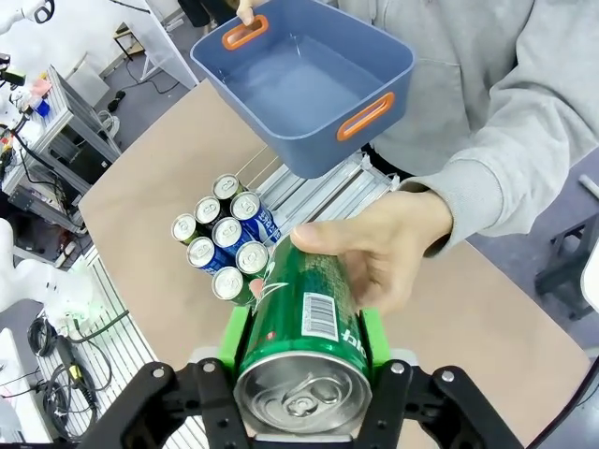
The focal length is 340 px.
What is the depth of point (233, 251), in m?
0.538
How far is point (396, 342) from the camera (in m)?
0.543
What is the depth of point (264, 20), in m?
0.445
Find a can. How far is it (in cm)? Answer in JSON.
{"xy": [248, 210], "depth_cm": 54.3}
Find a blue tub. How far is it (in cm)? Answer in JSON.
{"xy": [316, 79], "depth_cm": 46.0}
